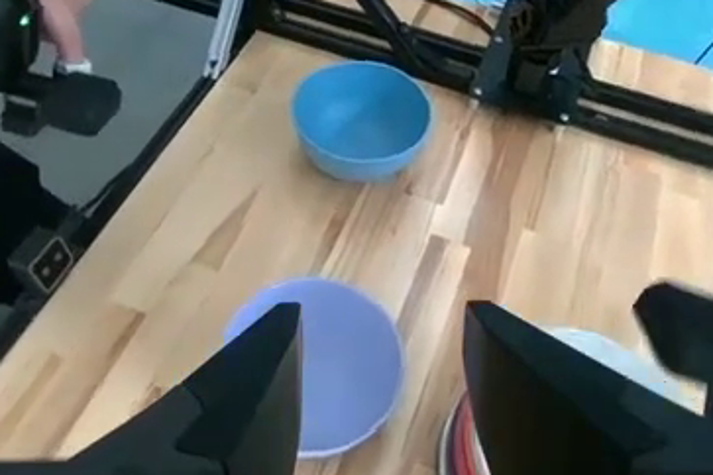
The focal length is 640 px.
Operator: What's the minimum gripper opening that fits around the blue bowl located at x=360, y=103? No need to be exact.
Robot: 15 cm
